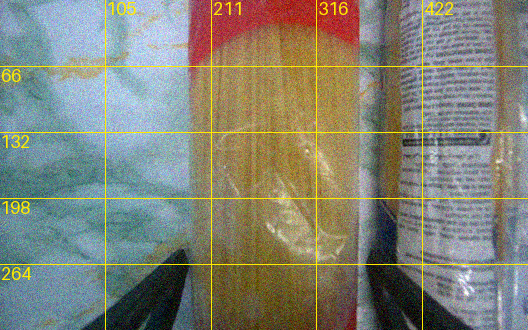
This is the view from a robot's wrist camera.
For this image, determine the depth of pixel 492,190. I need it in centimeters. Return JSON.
{"answer_cm": 8.3}
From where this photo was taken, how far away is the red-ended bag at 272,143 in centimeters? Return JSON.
{"answer_cm": 6.9}
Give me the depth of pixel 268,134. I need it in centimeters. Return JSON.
{"answer_cm": 7.0}
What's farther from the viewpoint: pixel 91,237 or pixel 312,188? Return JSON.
{"answer": "pixel 91,237"}
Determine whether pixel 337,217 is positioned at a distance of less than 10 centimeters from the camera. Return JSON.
{"answer": true}
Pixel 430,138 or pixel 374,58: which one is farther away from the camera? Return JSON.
{"answer": "pixel 374,58"}
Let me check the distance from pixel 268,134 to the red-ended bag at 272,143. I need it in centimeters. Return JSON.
{"answer_cm": 0.4}
